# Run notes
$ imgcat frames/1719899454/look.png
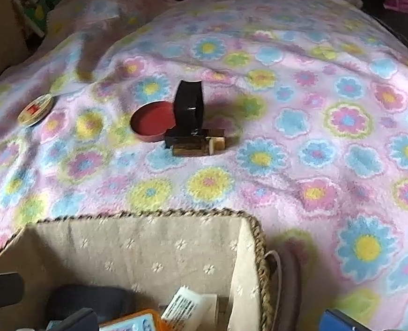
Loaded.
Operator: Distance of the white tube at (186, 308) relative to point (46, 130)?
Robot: About 0.395 meters apart.
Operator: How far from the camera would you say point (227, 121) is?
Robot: Roughly 0.492 meters.
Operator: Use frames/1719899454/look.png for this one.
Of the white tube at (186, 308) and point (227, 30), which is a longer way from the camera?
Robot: That's point (227, 30).
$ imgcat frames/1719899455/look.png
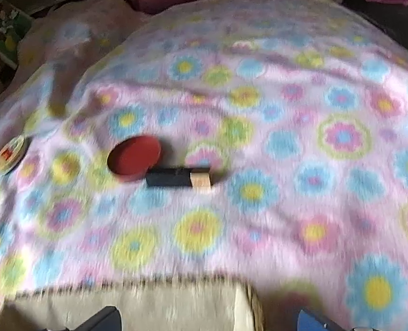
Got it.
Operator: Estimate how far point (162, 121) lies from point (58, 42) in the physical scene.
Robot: Best guess: 0.550 meters.
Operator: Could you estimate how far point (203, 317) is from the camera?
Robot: Point (203, 317) sits about 0.241 meters away.
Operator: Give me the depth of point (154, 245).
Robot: It's about 0.332 meters away.
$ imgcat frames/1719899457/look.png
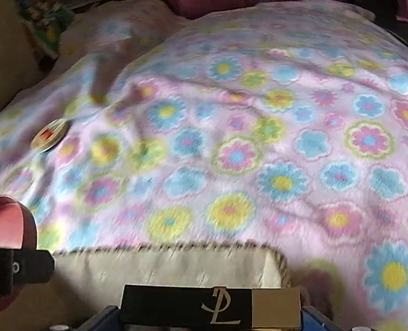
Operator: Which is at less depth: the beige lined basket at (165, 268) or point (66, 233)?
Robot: It looks like the beige lined basket at (165, 268) is nearer.
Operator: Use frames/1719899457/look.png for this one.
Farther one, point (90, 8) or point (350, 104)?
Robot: That would be point (90, 8).
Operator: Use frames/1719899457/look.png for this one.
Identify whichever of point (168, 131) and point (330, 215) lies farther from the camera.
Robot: The more distant is point (168, 131).
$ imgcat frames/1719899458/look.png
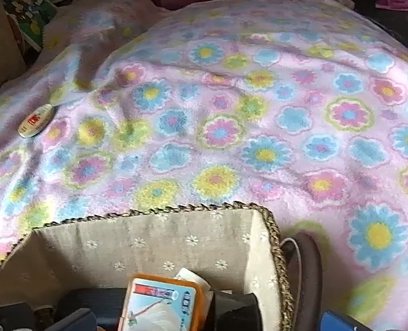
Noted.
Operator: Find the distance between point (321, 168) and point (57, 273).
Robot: About 0.298 meters, straight-line.
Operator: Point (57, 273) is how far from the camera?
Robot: About 0.305 meters.
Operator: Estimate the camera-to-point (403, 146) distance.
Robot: Point (403, 146) sits about 0.373 meters away.
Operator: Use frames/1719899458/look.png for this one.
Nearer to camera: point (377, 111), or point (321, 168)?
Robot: Looks like point (321, 168).
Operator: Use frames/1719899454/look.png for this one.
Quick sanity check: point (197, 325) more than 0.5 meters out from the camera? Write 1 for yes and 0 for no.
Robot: 0
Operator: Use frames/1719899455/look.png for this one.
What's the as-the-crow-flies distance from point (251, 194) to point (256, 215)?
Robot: Close to 0.039 meters.
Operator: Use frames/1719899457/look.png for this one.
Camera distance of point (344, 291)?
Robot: Its depth is about 0.262 meters.
